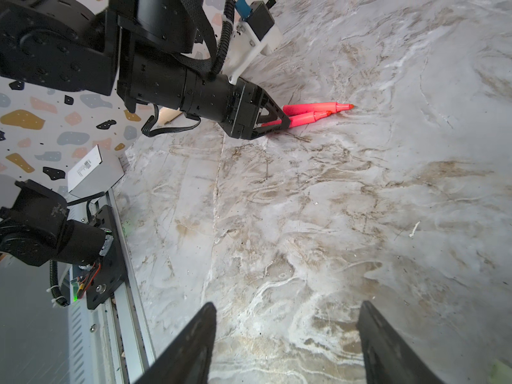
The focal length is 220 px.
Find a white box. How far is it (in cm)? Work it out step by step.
Pixel: (97, 172)
Endpoints: (80, 160), (107, 190)
Size in the image = sqrt((107 - 80)^2 + (190 - 160)^2) = 40 px
Physical size ≈ 8.9 cm
Depth = focal length * physical size / size in the image = 220 * 8.9 / 40 = 49.0 cm
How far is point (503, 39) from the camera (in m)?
0.282
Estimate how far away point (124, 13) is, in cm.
18.8
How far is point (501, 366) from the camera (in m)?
0.157
